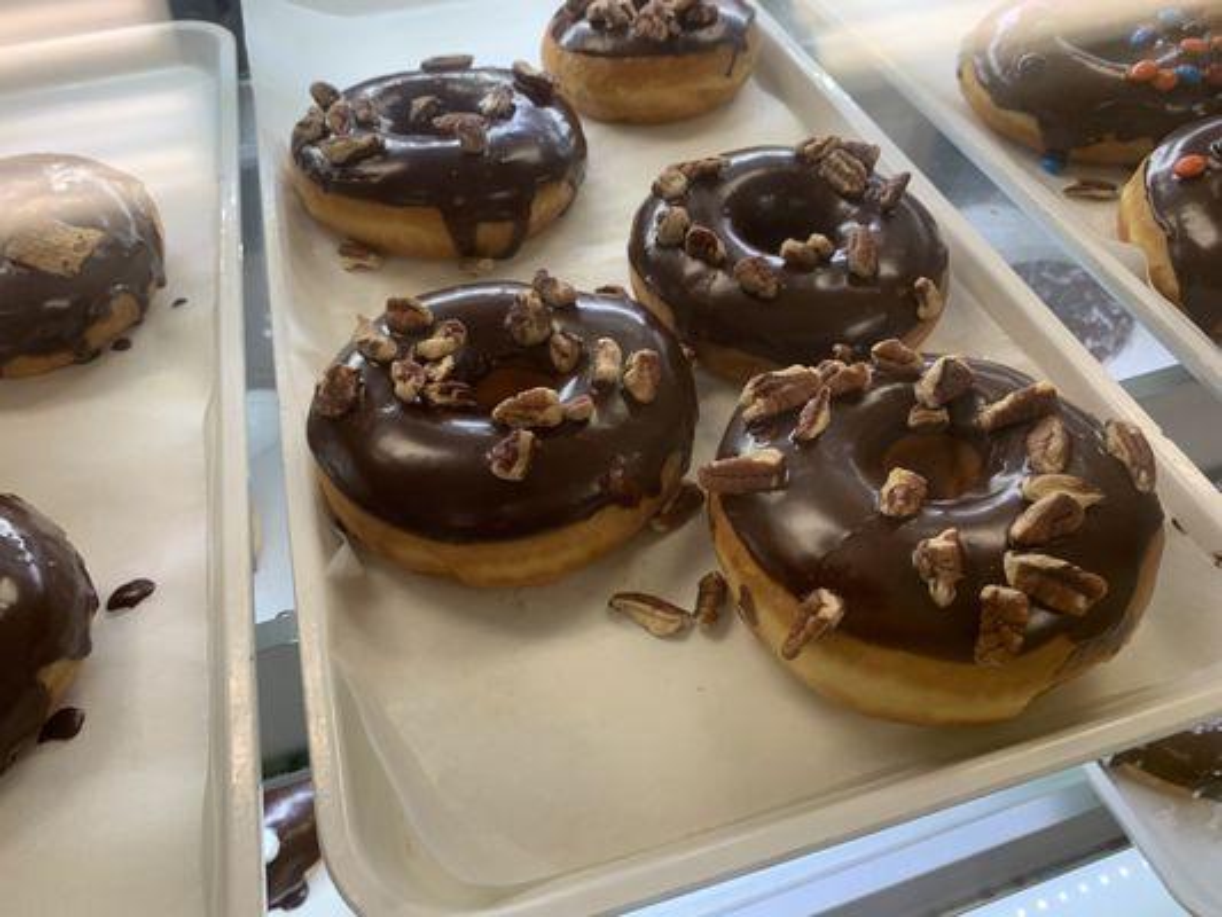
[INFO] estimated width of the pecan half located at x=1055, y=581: 10 millimeters
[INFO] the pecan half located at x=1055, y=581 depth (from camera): 365 millimeters
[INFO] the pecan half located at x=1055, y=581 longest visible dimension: 21 millimeters
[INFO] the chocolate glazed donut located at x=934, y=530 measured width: 94 millimeters
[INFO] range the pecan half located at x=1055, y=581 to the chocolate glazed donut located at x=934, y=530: 26 millimeters
